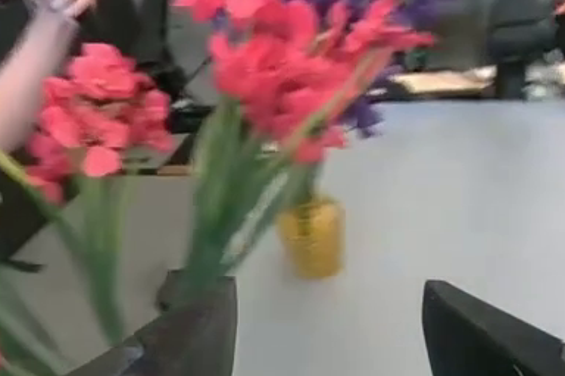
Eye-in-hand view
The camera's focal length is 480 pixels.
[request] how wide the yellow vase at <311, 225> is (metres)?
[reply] Approximately 0.070 metres.
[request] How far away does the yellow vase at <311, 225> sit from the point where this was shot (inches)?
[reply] Around 20.3 inches.
